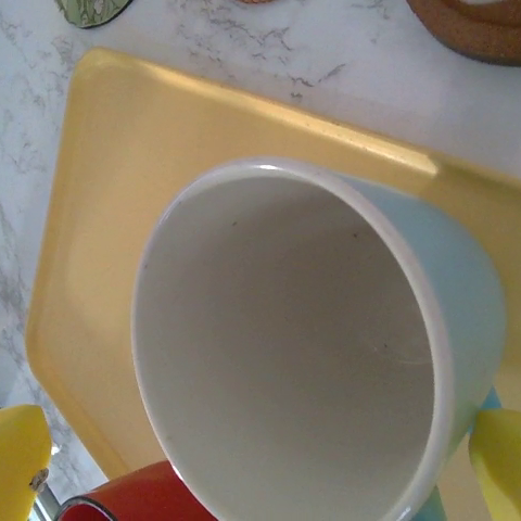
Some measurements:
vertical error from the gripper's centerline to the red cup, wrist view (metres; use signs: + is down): 0.09
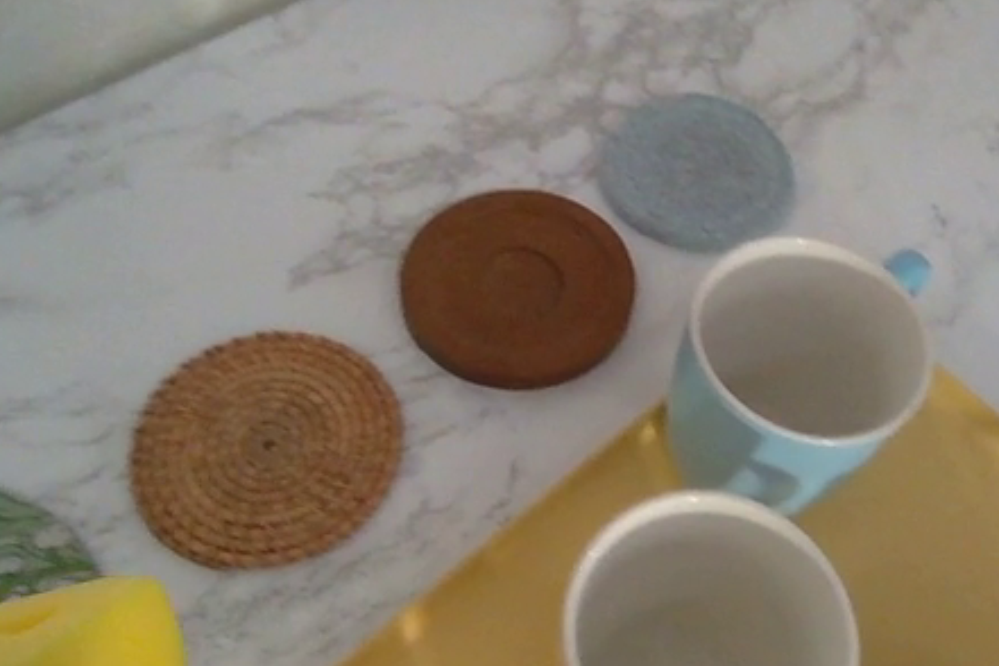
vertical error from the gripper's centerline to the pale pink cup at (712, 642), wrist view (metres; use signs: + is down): 0.18
